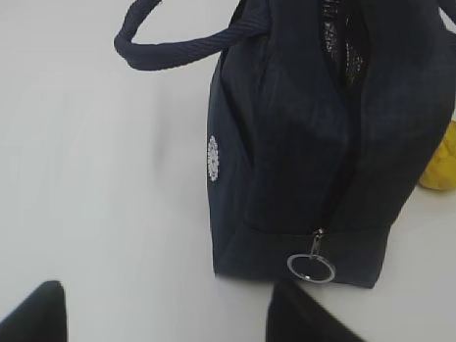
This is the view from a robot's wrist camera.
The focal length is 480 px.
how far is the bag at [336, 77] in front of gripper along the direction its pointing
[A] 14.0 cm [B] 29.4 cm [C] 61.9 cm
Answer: A
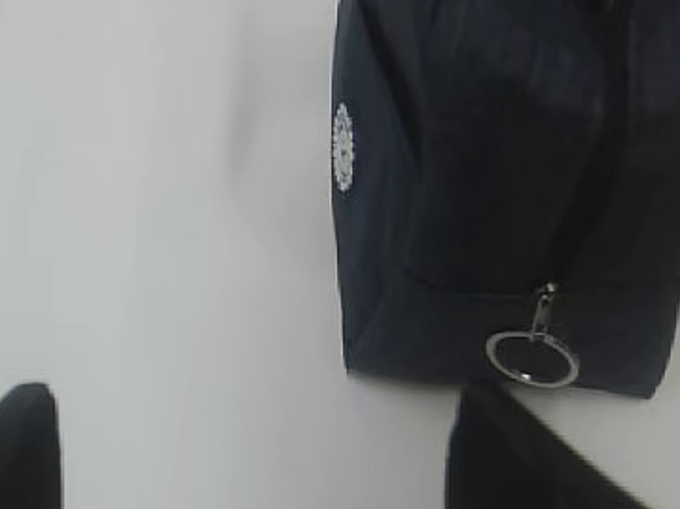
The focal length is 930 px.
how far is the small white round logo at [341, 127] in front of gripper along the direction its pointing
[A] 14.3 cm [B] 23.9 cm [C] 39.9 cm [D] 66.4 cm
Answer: B
